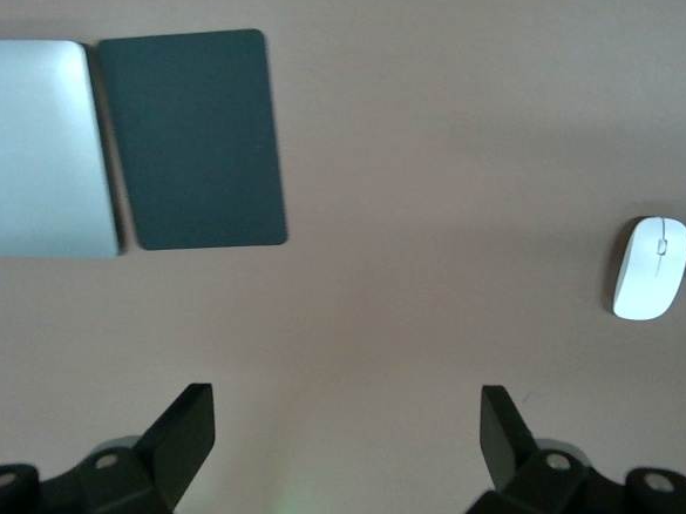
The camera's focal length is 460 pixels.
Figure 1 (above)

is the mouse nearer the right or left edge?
Right.
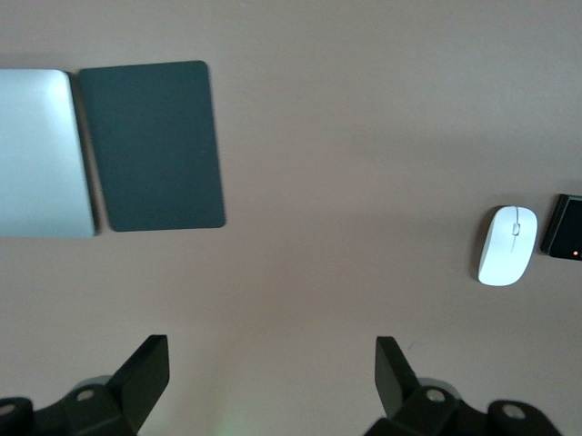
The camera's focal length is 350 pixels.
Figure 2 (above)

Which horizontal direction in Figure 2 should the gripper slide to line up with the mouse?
Right.
